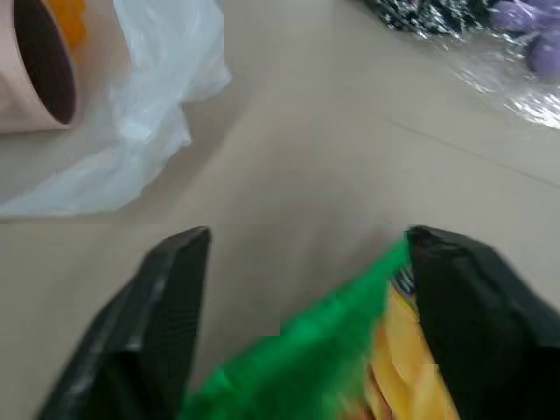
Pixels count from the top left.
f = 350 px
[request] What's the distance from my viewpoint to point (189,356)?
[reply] The camera is 3.0in from point (189,356).
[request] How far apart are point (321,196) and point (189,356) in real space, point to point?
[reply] 6.0in or so.
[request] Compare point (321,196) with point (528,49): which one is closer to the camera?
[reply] Point (321,196), it seems.
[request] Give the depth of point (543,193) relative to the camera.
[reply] Close to 9.7in.
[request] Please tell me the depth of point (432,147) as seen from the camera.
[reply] Approximately 10.0in.
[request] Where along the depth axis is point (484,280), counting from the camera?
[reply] 2.6in or so.
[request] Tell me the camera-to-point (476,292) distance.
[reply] It's roughly 2.5in from the lens.
